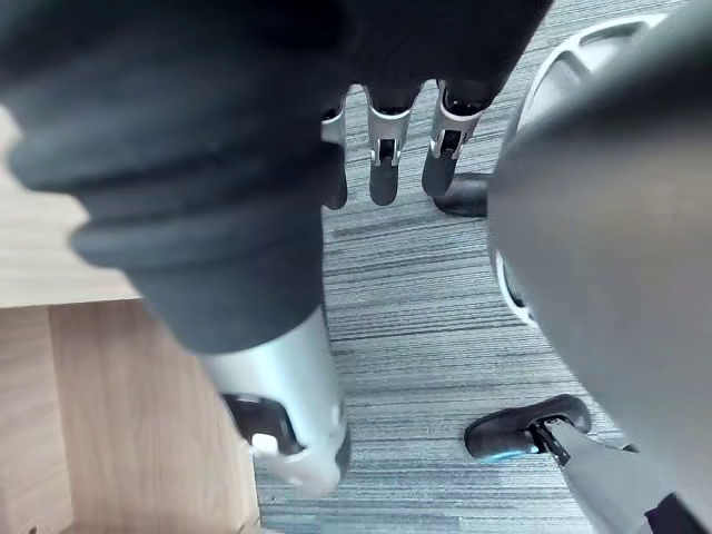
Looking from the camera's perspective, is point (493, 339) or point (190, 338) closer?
point (190, 338)

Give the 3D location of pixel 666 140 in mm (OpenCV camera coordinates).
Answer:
(72, -31, 74)

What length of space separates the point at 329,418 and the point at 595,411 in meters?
0.61

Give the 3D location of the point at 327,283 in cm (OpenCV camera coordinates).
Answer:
(-3.3, 0.5, 60.0)

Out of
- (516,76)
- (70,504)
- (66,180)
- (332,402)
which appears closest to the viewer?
(66,180)

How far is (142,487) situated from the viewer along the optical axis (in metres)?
0.59

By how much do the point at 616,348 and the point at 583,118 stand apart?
67 mm

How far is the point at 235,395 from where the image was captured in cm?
6.0

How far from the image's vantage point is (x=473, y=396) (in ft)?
1.81

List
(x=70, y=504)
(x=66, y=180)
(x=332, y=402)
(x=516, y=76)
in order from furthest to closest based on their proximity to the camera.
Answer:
(x=70, y=504)
(x=516, y=76)
(x=332, y=402)
(x=66, y=180)

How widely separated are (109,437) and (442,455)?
23.11 inches

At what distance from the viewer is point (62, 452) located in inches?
24.55

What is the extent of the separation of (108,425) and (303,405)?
726 millimetres

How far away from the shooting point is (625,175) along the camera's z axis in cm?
8.2

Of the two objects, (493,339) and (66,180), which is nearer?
(66,180)

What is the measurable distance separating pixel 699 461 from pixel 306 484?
3.91 inches

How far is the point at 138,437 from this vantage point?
1.947ft

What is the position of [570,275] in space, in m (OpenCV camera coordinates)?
(0.069, -0.002, 0.104)

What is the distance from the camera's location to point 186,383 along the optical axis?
580 mm

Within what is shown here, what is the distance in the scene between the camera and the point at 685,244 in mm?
73

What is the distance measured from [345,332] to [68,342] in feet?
1.69

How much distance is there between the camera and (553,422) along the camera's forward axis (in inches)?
19.30

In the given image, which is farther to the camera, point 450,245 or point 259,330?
point 450,245
